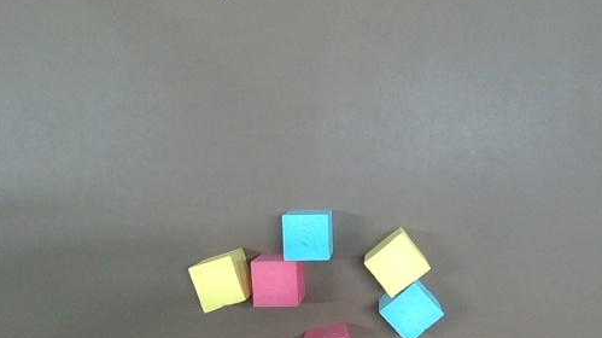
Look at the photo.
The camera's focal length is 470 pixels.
Query: If the blue block at [414, 309] got shoved toward the red block at [278, 279], would it move to the right from the camera's view?
Result: no
Query: Is a leftward move in the image the correct choice for getting from the red block at [278, 279] to the blue block at [414, 309]?
Result: no
Query: Starting from the centre of the picture, which direction leads away from the yellow foam cube at [395, 261], left or right?
Result: left
Query: Suppose you trimmed away the right half of the picture. Would most of the yellow foam cube at [395, 261] remain?
Result: no
